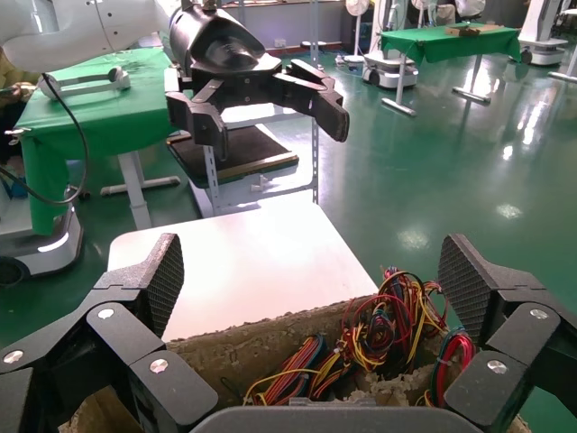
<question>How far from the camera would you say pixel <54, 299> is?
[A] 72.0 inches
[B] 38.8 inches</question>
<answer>[A] 72.0 inches</answer>
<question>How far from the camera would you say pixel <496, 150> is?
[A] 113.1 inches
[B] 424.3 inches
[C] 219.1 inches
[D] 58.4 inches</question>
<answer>[A] 113.1 inches</answer>
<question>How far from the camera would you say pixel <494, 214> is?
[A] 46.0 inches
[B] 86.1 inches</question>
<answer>[B] 86.1 inches</answer>
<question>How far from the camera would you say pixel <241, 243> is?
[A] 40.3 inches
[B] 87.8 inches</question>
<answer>[A] 40.3 inches</answer>
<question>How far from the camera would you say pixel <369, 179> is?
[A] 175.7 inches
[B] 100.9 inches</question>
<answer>[B] 100.9 inches</answer>
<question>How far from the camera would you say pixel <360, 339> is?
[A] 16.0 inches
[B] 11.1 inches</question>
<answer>[A] 16.0 inches</answer>
